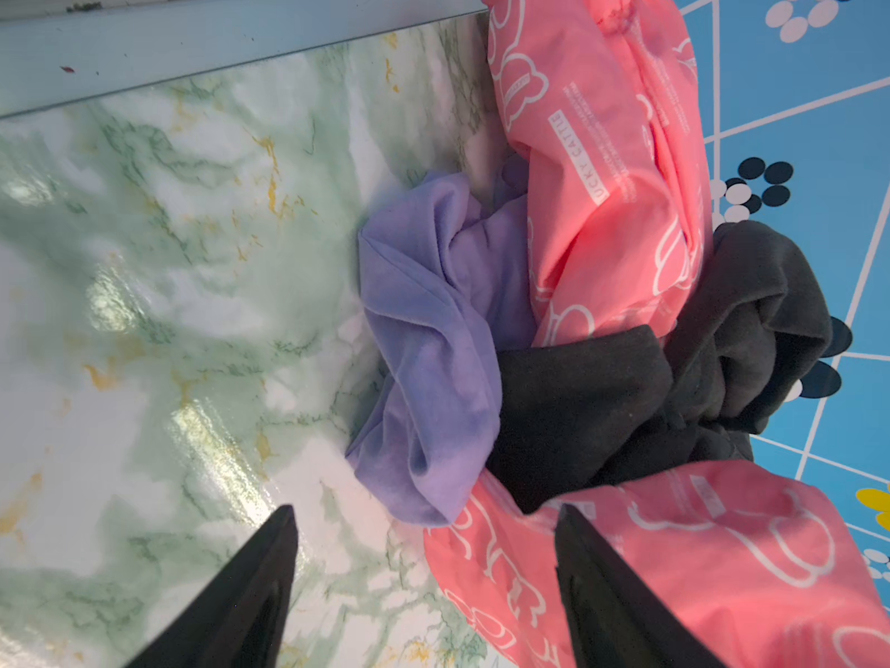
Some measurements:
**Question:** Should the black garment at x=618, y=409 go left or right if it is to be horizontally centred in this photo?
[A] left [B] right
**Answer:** A

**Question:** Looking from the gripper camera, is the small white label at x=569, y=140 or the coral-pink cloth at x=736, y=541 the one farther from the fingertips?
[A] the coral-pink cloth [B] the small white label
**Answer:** B

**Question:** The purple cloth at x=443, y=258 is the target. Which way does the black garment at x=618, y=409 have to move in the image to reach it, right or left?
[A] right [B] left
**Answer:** B

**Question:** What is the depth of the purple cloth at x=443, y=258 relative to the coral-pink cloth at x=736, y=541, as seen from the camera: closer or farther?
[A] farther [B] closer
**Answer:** A

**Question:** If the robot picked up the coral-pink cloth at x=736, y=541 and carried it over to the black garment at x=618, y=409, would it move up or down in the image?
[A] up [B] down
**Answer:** A

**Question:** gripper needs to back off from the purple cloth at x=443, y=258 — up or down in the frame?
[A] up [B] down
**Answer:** B

